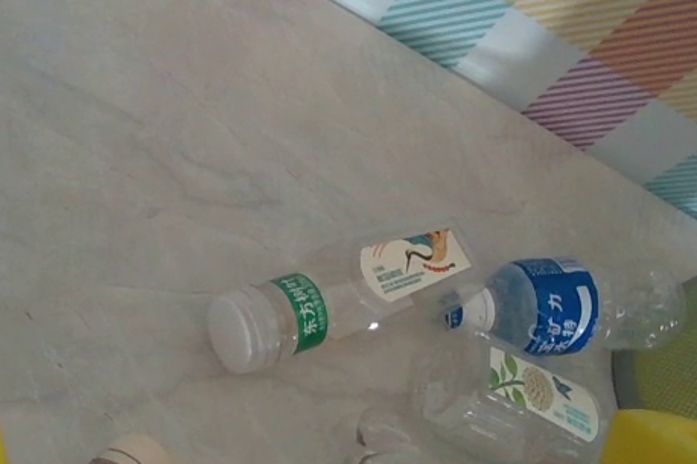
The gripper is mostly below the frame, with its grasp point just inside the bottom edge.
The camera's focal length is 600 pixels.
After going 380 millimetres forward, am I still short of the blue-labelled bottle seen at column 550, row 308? No
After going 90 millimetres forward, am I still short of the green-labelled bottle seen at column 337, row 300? Yes
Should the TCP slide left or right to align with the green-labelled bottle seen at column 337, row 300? right
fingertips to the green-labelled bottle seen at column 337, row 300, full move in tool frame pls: Right: 20 millimetres; down: 98 millimetres; forward: 186 millimetres
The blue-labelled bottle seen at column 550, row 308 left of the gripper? No
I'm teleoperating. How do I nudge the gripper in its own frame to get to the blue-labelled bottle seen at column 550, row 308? Right: 157 millimetres; down: 140 millimetres; forward: 240 millimetres
